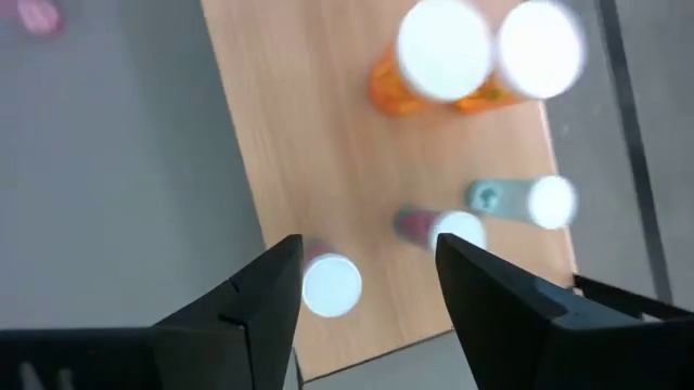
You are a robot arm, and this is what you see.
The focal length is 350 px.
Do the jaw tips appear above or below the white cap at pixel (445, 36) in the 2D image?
below

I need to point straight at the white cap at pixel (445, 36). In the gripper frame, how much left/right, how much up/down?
right 3.3 cm / up 6.7 cm

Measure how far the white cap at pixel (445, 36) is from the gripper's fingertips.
10.1 cm

